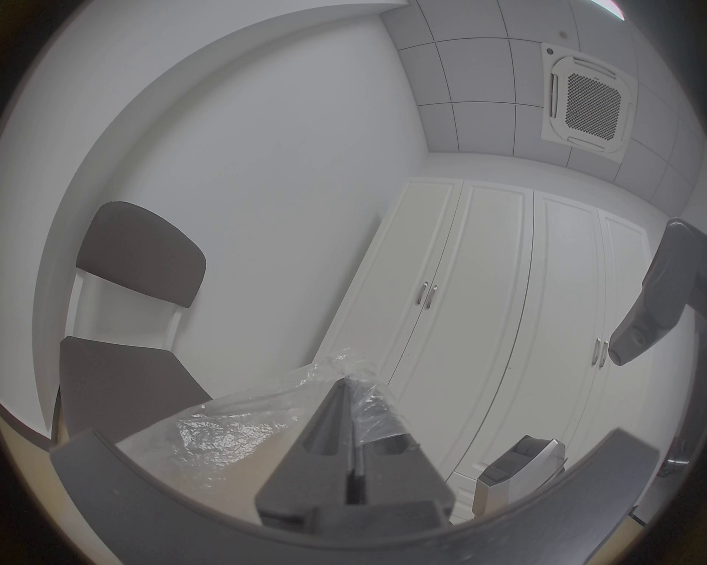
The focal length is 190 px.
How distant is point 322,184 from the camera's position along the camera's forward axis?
36.25 inches

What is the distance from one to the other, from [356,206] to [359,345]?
0.851 meters

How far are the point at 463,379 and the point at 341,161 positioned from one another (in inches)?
47.55

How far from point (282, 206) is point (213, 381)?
35.06 inches

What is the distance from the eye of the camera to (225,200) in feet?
1.943

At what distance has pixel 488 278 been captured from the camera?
69.3 cm

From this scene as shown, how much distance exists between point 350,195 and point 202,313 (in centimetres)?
100.5

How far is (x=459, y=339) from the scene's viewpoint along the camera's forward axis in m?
0.668

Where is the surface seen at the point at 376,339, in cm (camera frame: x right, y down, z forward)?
(10.0, 25.2, 82.7)

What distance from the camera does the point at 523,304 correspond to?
588 millimetres

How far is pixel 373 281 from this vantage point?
0.951 meters

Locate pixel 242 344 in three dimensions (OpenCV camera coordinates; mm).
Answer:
(-537, 297, 813)

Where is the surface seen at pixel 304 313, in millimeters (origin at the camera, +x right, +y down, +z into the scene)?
(-294, 176, 1091)

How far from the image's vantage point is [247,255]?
731 mm

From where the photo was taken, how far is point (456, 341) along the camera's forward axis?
67.0 cm

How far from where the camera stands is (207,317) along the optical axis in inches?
25.65

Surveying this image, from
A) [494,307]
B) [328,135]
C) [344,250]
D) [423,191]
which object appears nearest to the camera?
[494,307]

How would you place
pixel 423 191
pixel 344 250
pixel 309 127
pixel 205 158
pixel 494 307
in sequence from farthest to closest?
pixel 344 250 > pixel 423 191 > pixel 309 127 > pixel 494 307 > pixel 205 158

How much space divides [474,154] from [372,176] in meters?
1.316

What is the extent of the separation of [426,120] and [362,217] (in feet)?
4.660

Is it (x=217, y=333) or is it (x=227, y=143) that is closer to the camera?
(x=227, y=143)

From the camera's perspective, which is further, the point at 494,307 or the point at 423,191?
the point at 423,191
